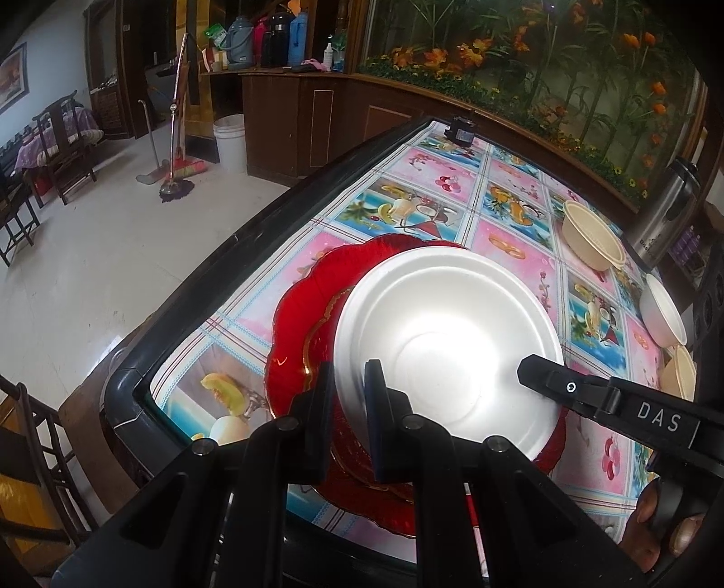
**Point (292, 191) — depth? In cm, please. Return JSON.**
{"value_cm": 31.9}

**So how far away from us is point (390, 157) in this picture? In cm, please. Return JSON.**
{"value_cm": 39.5}

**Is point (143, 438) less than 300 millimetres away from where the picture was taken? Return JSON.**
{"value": true}

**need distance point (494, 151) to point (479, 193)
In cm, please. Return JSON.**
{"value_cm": 28.3}

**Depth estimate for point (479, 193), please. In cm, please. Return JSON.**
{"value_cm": 36.7}

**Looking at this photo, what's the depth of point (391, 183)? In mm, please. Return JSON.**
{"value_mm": 344}

